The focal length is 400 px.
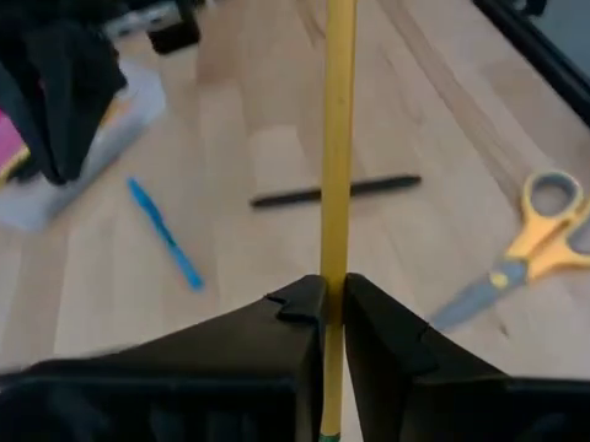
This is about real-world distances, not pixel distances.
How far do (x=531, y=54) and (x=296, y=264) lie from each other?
318mm

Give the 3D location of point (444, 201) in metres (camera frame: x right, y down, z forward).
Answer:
(0.120, -0.015, 0.326)

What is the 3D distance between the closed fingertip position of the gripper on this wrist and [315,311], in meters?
0.03

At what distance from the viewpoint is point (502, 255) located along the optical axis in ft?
0.97

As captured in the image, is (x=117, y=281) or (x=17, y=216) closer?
(x=117, y=281)

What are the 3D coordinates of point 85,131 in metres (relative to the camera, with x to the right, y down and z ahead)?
(-0.118, -0.050, 0.219)

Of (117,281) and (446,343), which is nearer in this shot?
(446,343)

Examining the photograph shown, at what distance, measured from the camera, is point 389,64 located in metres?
0.43

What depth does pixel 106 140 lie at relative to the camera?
1.312ft

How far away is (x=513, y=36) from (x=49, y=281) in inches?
20.26

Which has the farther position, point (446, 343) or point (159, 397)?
point (446, 343)

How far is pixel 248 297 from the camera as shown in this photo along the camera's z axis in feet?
1.00

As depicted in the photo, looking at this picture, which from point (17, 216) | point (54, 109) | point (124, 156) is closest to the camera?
point (54, 109)

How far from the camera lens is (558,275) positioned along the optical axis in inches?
11.01

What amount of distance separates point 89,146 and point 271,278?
15.9 centimetres

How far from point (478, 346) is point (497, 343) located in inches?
0.47

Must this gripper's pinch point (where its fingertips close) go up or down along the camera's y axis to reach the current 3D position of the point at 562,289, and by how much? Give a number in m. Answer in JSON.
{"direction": "down", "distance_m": 0.026}

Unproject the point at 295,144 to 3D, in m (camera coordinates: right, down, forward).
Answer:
(0.000, -0.074, 0.386)

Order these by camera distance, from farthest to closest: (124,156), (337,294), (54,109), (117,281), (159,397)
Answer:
(124,156) → (117,281) → (54,109) → (337,294) → (159,397)

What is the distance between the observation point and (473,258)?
296mm

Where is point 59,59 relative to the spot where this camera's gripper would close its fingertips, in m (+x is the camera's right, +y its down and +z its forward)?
(-0.130, -0.106, 0.095)

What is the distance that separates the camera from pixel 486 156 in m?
0.34

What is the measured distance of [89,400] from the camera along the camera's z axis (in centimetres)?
3.4

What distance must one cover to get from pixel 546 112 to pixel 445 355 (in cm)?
37.7

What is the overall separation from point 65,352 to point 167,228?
12.7 cm

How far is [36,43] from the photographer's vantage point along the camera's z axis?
206mm

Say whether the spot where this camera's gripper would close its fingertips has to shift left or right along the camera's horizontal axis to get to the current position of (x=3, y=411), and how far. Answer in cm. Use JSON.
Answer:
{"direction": "left", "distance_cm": 3.2}
